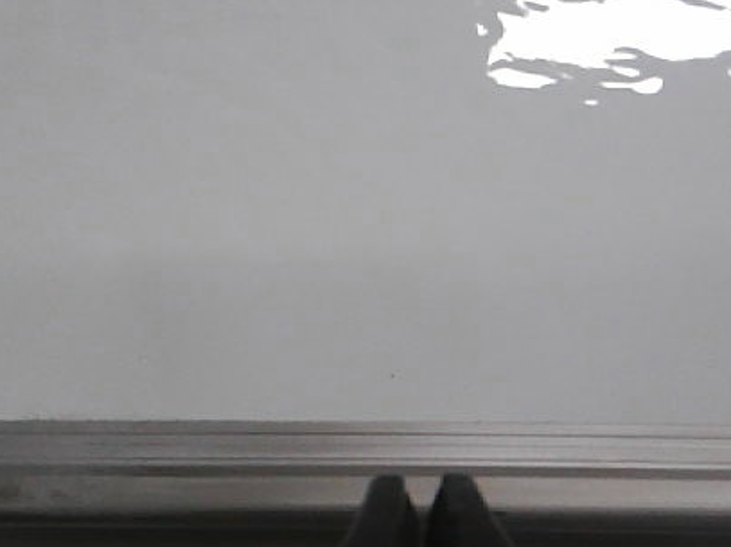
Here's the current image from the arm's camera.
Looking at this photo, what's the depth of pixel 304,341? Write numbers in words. eight inches
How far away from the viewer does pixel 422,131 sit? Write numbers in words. eight inches
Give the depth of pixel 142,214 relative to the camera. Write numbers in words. eight inches
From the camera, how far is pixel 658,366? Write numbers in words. seven inches
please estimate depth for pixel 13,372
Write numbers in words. eight inches
